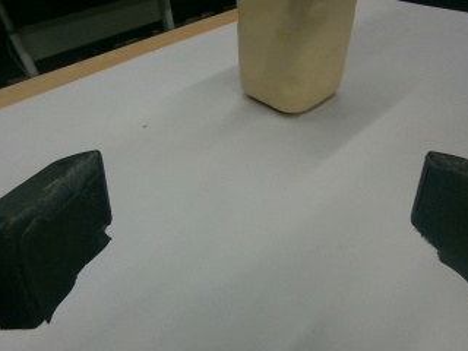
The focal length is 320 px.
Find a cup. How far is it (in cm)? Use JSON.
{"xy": [297, 56], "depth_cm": 25.2}
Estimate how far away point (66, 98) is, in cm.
33.9
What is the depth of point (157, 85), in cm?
35.5
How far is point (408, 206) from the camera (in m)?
0.22
